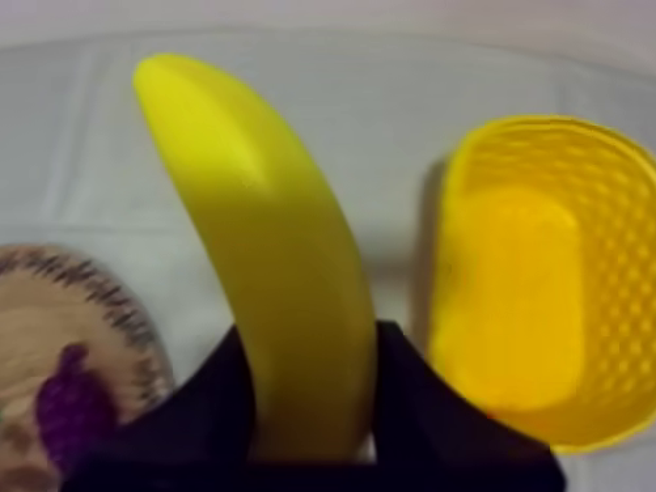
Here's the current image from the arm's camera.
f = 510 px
Seen from the camera, point x=46, y=161 lies at a depth of 42.0 centimetres.
The distance from the camera to point x=170, y=279 is 39.4 centimetres.
The depth of point x=470, y=233 is 40.3 centimetres.
